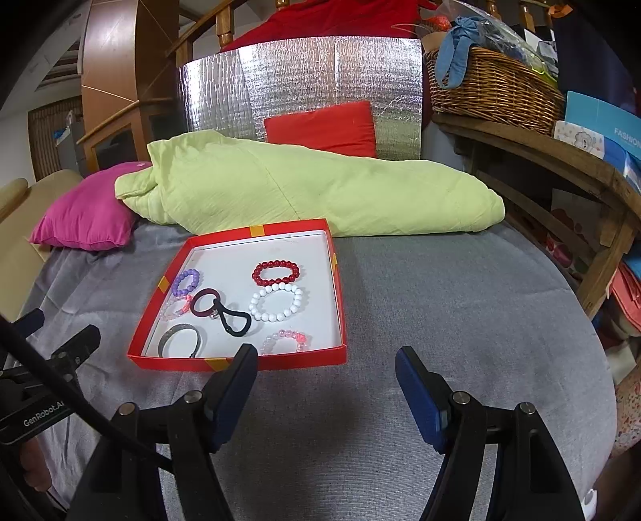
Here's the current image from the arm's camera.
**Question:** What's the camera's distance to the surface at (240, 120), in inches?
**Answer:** 31.6 inches

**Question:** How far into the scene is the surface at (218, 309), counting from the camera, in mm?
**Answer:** 282 millimetres

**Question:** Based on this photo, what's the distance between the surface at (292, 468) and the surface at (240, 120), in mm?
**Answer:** 1084 millimetres

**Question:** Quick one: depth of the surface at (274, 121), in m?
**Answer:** 0.793 metres

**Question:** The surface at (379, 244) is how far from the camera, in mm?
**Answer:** 406 millimetres

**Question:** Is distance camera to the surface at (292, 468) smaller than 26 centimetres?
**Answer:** yes

